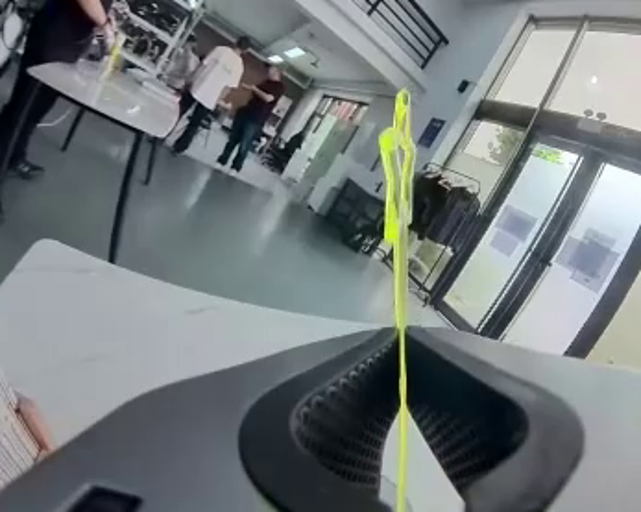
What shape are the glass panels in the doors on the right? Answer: The glass door panels are tall rectangles.
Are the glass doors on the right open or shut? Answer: The glass doors look shut.
Which is closer: point (453, 67), the white table located at (152, 315)? Answer: The white table located at (152, 315)
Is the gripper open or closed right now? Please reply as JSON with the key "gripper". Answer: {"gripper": "closed"}
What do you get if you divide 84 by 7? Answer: 12
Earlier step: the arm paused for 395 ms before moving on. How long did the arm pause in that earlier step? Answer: 395 ms
